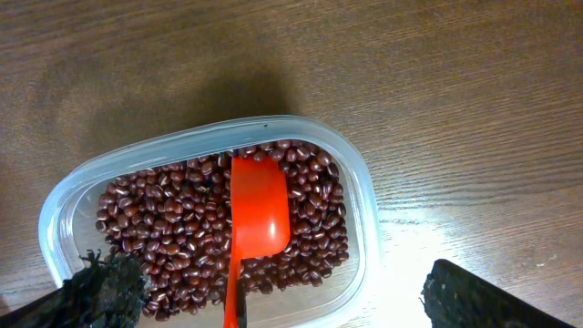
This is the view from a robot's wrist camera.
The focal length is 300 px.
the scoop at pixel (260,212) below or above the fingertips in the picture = Above.
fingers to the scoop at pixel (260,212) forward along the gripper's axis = 5.2 cm.
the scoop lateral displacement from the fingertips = Left by 1.5 cm.
